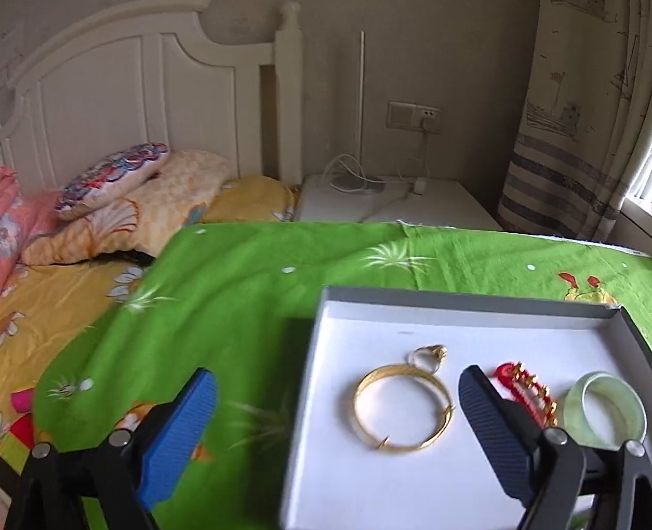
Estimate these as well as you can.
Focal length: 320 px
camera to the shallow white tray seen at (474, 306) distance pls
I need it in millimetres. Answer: 229 mm
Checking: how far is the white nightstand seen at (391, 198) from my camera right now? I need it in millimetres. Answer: 832 mm
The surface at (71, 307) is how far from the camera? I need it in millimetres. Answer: 491 mm
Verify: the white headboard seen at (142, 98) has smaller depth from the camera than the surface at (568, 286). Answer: no
